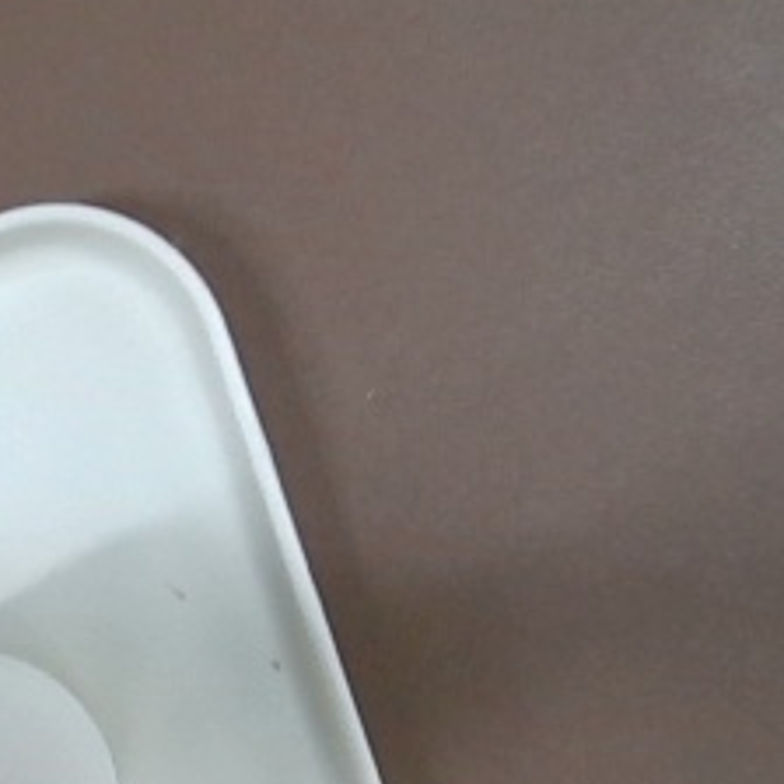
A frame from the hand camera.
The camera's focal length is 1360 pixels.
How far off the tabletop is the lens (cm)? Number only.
25.0
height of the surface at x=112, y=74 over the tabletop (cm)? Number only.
0.0
